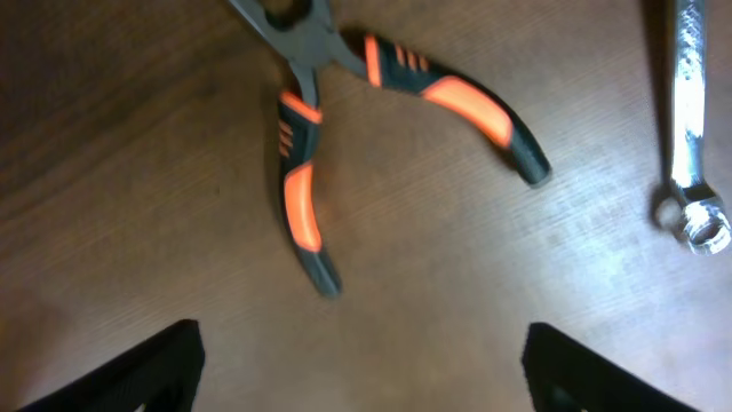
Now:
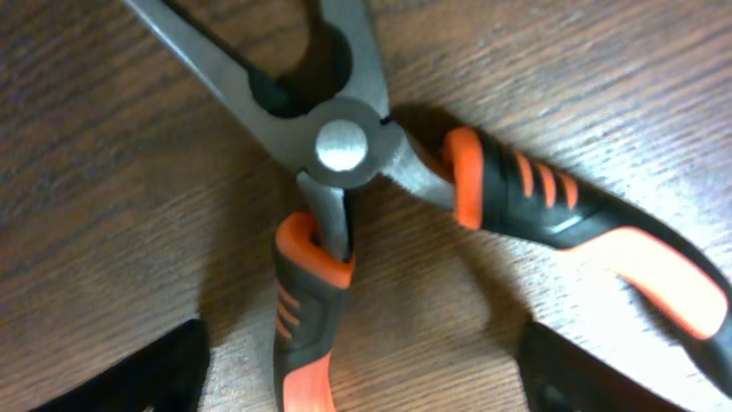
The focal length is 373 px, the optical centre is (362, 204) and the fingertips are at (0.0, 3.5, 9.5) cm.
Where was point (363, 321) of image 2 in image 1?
[333, 165]
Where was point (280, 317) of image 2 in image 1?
[281, 142]
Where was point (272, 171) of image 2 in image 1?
[277, 66]
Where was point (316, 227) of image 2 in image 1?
[300, 91]
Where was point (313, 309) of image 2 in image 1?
[299, 136]
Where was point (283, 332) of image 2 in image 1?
[283, 152]
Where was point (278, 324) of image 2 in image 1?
[282, 151]
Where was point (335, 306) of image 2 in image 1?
[311, 133]
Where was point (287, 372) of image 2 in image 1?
[286, 172]
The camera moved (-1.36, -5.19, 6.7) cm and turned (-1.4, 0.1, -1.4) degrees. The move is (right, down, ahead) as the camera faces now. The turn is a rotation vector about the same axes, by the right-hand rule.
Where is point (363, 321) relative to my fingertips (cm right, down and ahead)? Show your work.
Same point in image 1: (333, 165)
Lens distortion: small
With the camera's turn undone = (333, 165) rotated by (1.4, -0.1, 1.4) degrees = (333, 155)
Disparity in y = 155 − 321 = -166 px
Pixels from centre = 155 − 204 = -49 px
Depth = (focal length × move down − pixels from centre × move ahead) / disparity = (373 × (-5.19) − (-49) × 6.7) / (-166) = (-1935.87 − (-328.3)) / (-166) = -1607.57 / (-166) = 9.7 cm
Right of the camera = (x − centre x) × depth / focal length = (363 − 362) × 9.7 / 373 = 0.0 cm
Down from the camera = (y − centre y) × depth / focal length = (321 − 204) × 9.7 / 373 = 3.0 cm
Offset = (right, down, depth) − fingertips = (0.0, 3.0, 9.7) − (0.0, 3.5, 9.5) = (0.0, -0.5, 0.2) cm
Would closing now pinch that exact spot? yes
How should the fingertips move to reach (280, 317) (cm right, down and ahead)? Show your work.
Same point in image 1: (281, 142)
Lens distortion: small
With the camera's turn undone = (281, 142) rotated by (1.4, -0.1, 1.4) degrees = (282, 131)
Disparity in y = 131 − 317 = -186 px
Pixels from centre = 131 − 204 = -73 px
Depth = (focal length × move down − pixels from centre × move ahead) / disparity = (373 × (-5.19) − (-73) × 6.7) / (-186) = (-1935.87 − (-489.1)) / (-186) = -1446.77 / (-186) = 7.8 cm
Right of the camera = (x − centre x) × depth / focal length = (280 − 362) × 7.8 / 373 = -1.7 cm
Down from the camera = (y − centre y) × depth / focal length = (317 − 204) × 7.8 / 373 = 2.4 cm
Offset = (right, down, depth) − fingertips = (-1.7, 2.4, 7.8) − (0.0, 3.5, 9.5) = (-1.7, -1.1, -1.7) cm
Would closing now pinch that exact spot? maybe
